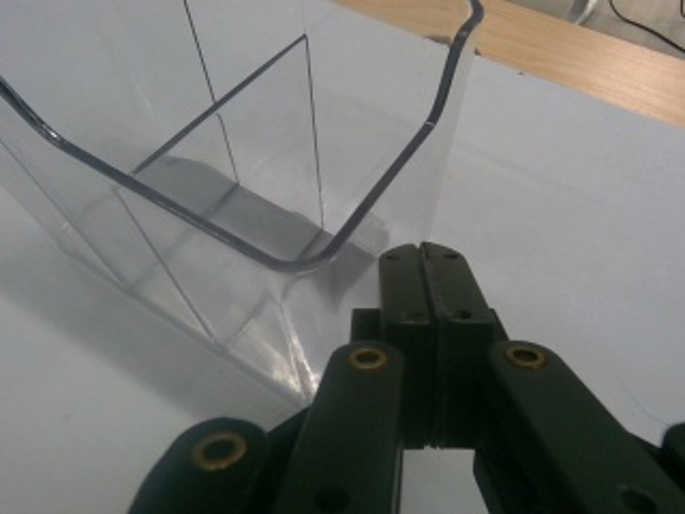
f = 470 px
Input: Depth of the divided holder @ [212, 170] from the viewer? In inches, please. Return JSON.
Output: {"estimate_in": 7.9}
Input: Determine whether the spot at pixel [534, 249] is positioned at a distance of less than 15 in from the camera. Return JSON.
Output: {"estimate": true}
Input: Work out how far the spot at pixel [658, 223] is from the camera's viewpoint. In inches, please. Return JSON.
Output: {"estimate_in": 7.1}
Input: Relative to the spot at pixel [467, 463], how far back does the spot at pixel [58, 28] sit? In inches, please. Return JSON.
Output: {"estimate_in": 1.2}
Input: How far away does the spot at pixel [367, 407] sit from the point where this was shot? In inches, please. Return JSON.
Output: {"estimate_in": 2.4}
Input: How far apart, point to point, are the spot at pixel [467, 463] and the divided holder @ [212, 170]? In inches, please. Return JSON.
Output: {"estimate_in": 5.9}
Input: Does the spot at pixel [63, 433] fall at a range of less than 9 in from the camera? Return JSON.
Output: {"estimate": true}
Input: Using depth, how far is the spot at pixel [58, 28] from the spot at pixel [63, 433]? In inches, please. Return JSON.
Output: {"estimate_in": 5.2}
